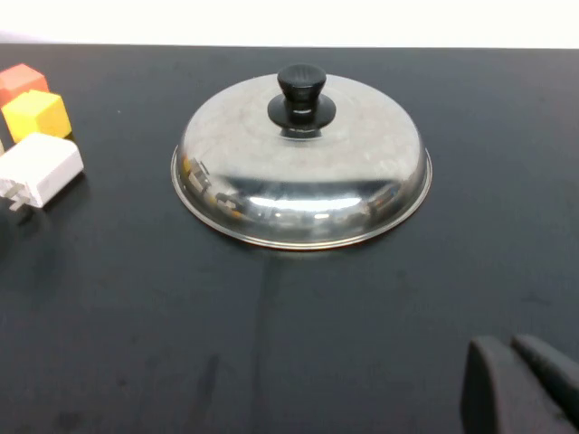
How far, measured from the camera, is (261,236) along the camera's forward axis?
0.406 metres

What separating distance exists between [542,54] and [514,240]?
0.337 meters

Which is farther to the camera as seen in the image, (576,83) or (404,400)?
(576,83)

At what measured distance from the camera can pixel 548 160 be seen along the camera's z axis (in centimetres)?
49.0

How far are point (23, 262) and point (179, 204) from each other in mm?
118

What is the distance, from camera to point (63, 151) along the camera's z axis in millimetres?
445

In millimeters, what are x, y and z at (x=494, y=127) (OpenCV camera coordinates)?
(197, -97, 528)

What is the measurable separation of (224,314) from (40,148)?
0.217 meters

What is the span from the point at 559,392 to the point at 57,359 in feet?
1.005

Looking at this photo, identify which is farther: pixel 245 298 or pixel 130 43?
pixel 130 43

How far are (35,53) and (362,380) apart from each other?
0.528 metres

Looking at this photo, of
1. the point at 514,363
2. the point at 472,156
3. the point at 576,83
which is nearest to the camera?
the point at 514,363

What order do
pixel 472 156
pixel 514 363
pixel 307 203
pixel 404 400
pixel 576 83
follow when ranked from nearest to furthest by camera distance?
pixel 514 363, pixel 404 400, pixel 307 203, pixel 472 156, pixel 576 83

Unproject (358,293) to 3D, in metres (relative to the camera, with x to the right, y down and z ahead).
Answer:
(0.048, 0.044, 0.374)

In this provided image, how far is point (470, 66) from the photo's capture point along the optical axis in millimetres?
616

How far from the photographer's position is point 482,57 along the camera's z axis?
0.634 m

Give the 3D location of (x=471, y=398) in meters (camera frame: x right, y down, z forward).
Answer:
(0.037, 0.034, 0.112)

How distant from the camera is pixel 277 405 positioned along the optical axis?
1.028ft

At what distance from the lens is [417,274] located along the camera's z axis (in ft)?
1.272

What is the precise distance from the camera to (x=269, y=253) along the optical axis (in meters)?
0.400

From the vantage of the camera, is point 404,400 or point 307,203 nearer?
point 404,400

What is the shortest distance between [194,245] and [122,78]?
27.0cm

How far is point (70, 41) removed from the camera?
0.674m
